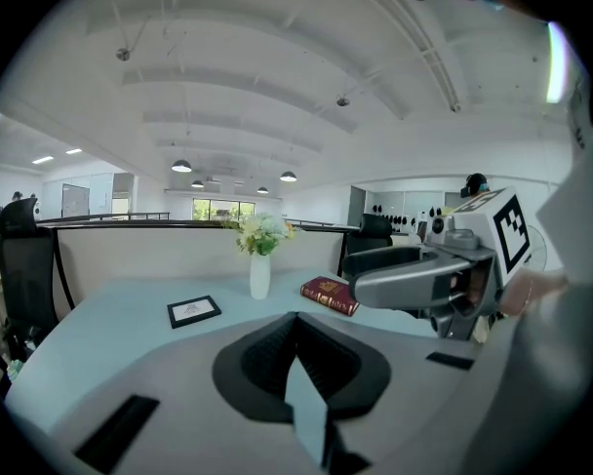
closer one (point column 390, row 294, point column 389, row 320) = Point column 390, row 294.
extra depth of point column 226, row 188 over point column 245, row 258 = 4.74 m.
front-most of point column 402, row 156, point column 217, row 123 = Point column 402, row 156.
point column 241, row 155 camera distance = 4.68 m.
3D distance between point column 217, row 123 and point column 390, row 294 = 4.77 m.
